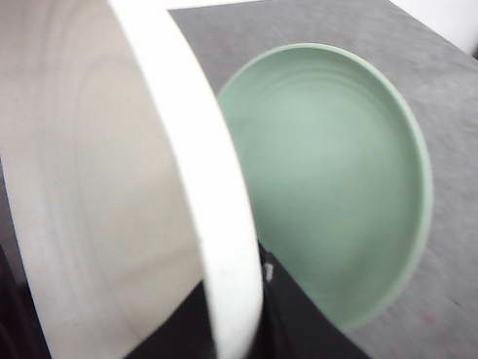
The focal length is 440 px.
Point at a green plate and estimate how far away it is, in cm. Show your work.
Pixel: (329, 144)
Edge pixels: (299, 44), (377, 311)
Size in pixels = √((377 − 299)² + (311 − 44)²) = 278 px
Real size ≈ 18.6 cm
Depth = focal length × real size ÷ size in pixels = 440 × 18.6 ÷ 278 = 29.4 cm
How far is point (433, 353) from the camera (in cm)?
36.5
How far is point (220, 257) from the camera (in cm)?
8.0
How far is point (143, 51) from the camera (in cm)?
8.1
